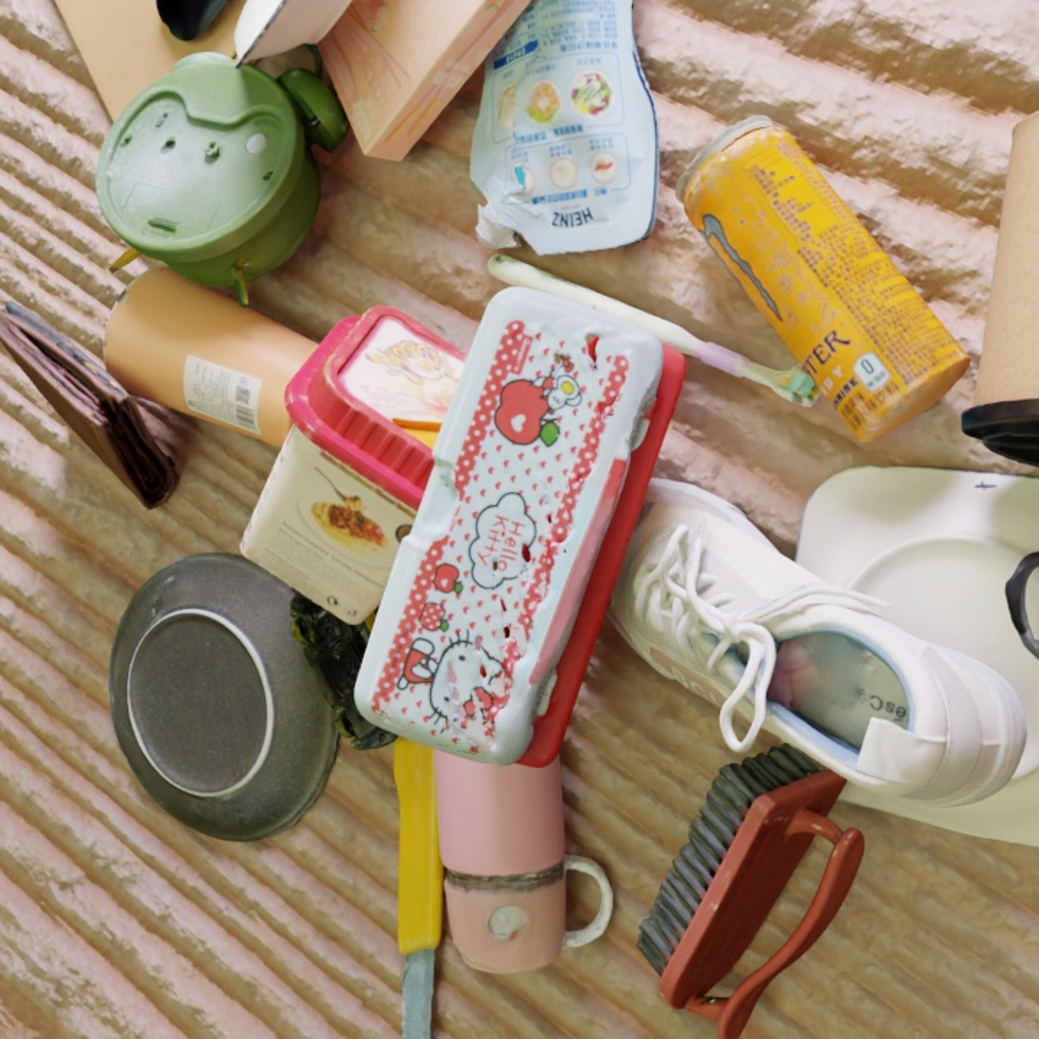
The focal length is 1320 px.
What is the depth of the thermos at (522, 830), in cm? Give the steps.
Edges: (445, 754), (518, 974)
Actual size across the view ≈ 11.9 cm
Size in pixels = √((518 - 445)² + (974 - 754)²) = 232 px
Distance = focal length × actual size / size in pixels = 1320 × 11.9 / 232 = 67.7 cm
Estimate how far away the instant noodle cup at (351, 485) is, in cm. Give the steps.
Edges: (395, 309), (307, 599)
Actual size across the view ≈ 15.4 cm
Size in pixels = √((395 - 307)² + (599 - 309)²) = 303 px
Distance = focal length × actual size / size in pixels = 1320 × 15.4 / 303 = 67.1 cm
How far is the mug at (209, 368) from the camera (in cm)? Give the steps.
Edges: (110, 315), (288, 383)
Actual size across the view ≈ 10.7 cm
Size in pixels = √((288 - 110)² + (383 - 315)²) = 191 px
Distance = focal length × actual size / size in pixels = 1320 × 10.7 / 191 = 73.9 cm
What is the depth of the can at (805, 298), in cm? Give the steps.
Edges: (714, 138), (924, 412)
Actual size across the view ≈ 15.3 cm
Size in pixels = √((924 - 714)² + (412 - 138)²) = 345 px
Distance = focal length × actual size / size in pixels = 1320 × 15.3 / 345 = 58.5 cm
